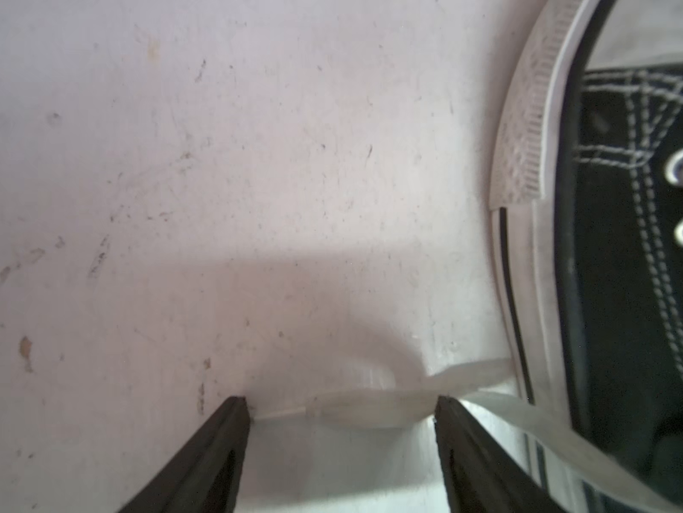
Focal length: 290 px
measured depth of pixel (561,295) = 8.3 centimeters
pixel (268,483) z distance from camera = 10.0 centimeters
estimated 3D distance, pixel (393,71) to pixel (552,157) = 5.6 centimeters
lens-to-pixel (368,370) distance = 10.2 centimeters
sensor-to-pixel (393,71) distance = 9.8 centimeters
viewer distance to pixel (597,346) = 8.1 centimeters
